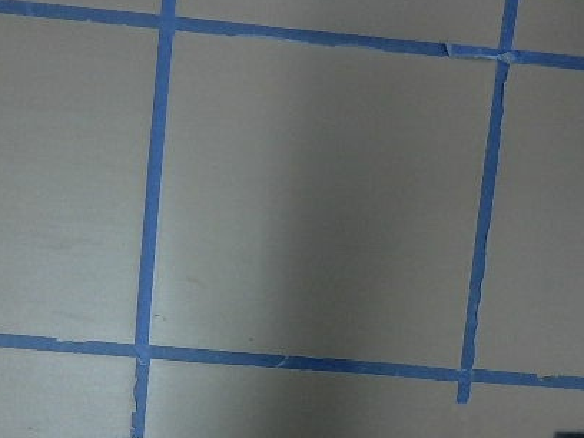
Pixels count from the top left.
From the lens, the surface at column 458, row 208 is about 49.3 cm away.
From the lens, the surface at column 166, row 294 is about 49.1 cm away.
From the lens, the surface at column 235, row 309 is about 49.4 cm away.
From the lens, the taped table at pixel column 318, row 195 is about 48.9 cm away.
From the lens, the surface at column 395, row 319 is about 49.9 cm away.
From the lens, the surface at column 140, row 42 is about 47.5 cm away.
